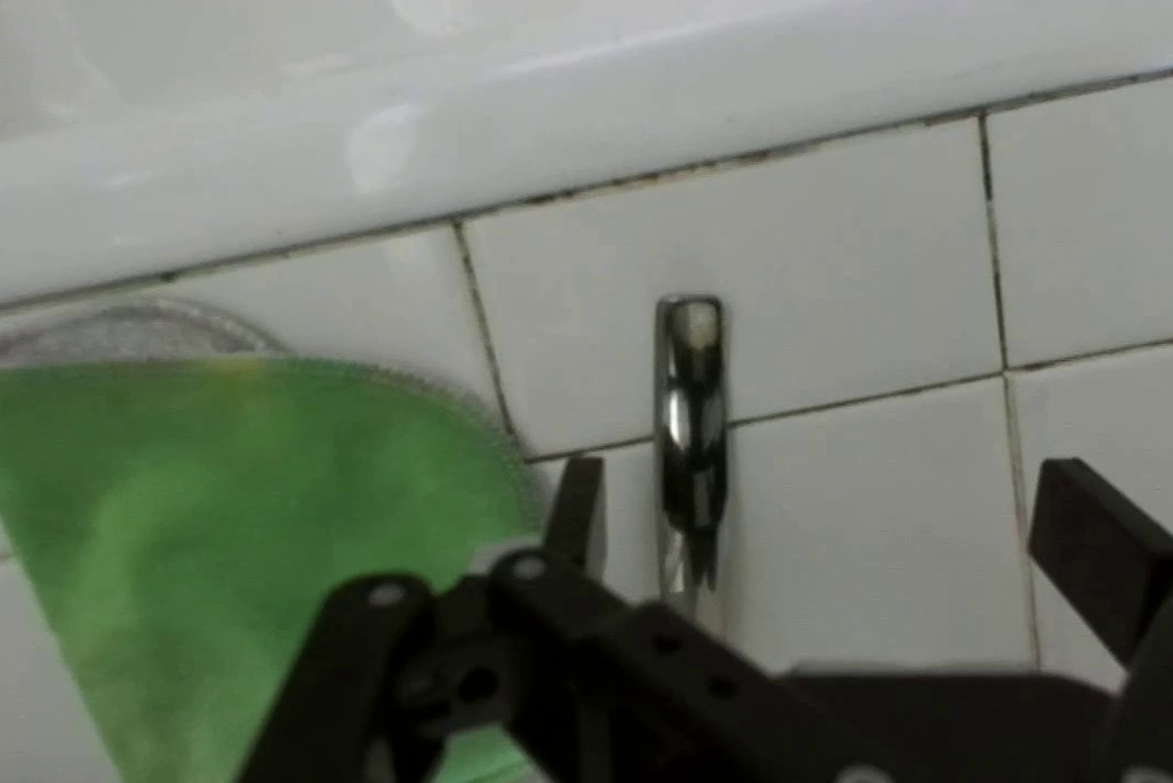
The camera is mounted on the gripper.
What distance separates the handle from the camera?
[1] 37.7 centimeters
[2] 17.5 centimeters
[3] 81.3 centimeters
2
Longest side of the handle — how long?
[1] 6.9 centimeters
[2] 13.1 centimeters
1
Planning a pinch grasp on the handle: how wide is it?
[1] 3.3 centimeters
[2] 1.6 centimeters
2
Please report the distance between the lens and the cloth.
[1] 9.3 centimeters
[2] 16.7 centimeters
2
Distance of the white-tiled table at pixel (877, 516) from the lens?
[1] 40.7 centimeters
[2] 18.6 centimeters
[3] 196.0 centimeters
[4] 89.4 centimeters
2
